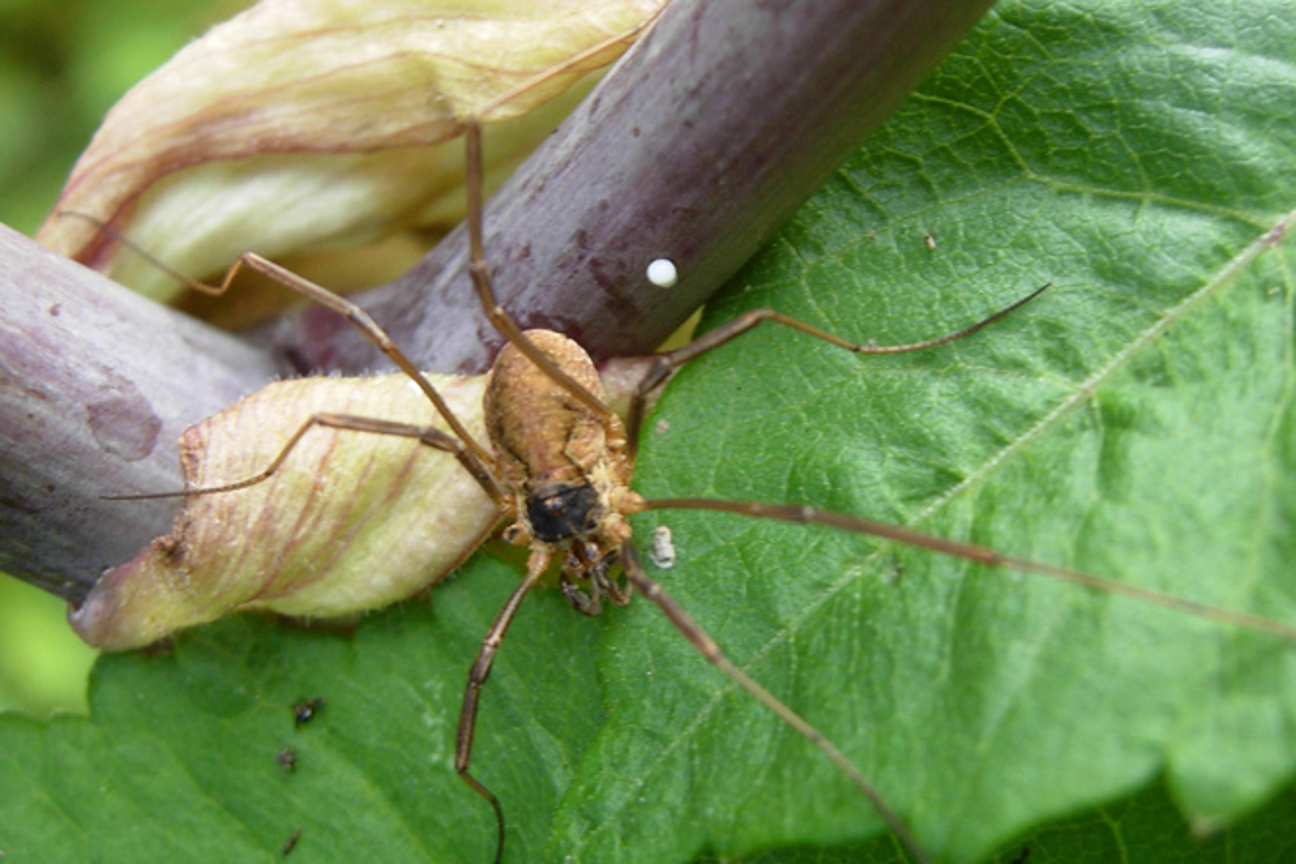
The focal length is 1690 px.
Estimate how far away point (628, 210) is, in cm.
4.4
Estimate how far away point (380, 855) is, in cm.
5.2
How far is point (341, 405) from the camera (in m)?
0.049
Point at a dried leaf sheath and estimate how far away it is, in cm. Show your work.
Position in the image: (303, 514)
Edge pixels: (70, 618), (481, 421)
Apparent span = sqrt((481 - 70)**2 + (618 - 421)**2) = 456 px
Physical span ~ 1.3 cm
Distance from the camera = focal length * physical span / apparent span = 1690 * 1.3 / 456 = 4.8 cm
